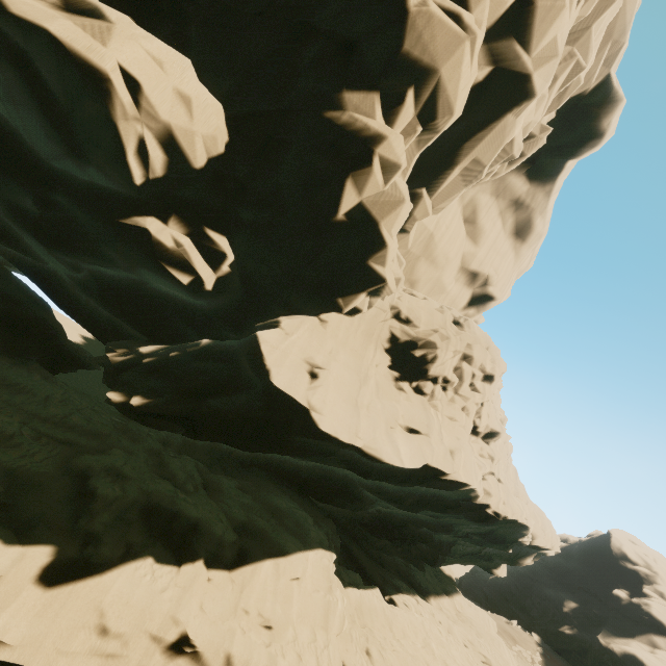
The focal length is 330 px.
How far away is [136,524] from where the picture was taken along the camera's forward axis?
9562mm

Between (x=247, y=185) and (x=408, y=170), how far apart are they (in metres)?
7.24

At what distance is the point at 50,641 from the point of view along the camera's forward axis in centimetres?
684

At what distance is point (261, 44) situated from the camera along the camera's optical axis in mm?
10000

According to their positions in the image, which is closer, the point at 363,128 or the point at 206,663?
the point at 206,663

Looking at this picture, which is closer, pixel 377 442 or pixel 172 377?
pixel 377 442

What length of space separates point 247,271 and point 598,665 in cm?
6013

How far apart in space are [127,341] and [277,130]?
368 inches

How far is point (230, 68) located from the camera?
10.3m

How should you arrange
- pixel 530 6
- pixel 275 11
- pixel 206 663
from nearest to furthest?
pixel 206 663 < pixel 275 11 < pixel 530 6

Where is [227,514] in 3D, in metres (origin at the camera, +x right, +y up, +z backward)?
(-3.86, -6.64, -12.17)

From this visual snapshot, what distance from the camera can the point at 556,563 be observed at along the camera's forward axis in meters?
56.0

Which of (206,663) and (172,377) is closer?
(206,663)

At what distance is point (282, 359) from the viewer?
9.96 m

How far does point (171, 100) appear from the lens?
27.2 feet

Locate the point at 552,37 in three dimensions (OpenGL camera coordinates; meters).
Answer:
(8.33, 11.21, -12.66)

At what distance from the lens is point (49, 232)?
11.2 m

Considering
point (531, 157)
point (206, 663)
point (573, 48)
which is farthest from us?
point (531, 157)

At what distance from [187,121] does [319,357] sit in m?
7.52

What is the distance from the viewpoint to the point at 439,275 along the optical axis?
75.2 ft

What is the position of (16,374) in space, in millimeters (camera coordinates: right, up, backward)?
(-11709, -1519, -12305)

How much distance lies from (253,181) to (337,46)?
4.67m

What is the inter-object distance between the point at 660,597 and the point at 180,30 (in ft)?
247
